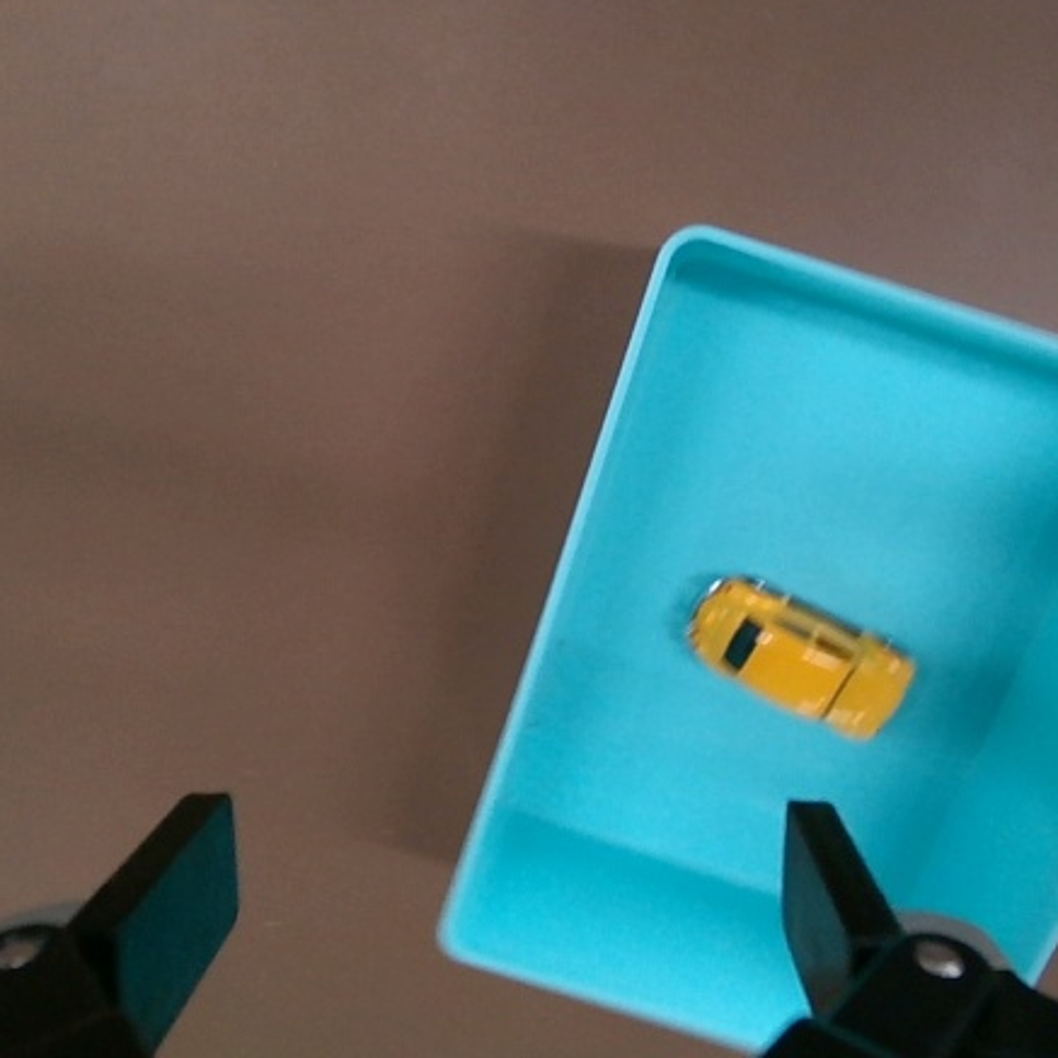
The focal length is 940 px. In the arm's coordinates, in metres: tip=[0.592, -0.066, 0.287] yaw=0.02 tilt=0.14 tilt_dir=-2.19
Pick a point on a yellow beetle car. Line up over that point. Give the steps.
Yellow beetle car: pixel (800, 654)
Where the gripper would land: (590, 514)
Offset right in the image: about 0.092 m
Offset up in the image: about -0.082 m
Image right, in the arm's axes = (cos(yaw), sin(yaw)) = (cos(0.02), sin(0.02)) = (1.000, 0.020)
Image up, in the arm's axes = (-sin(yaw), cos(yaw)) = (-0.020, 1.000)
Move = offset right * image right + offset up * image up = 0.092 * (1.000, 0.020) + (-0.082) * (-0.020, 1.000) = (0.094, -0.080) m
New position = tip + move = (0.592, -0.066) + (0.094, -0.080) = (0.686, -0.146) m
Length of the move = sqrt(0.094^2 + (-0.080)^2) = 0.123 m
Lined up before the move (within 0.02 m)? 0.123 >= 0.02, so no
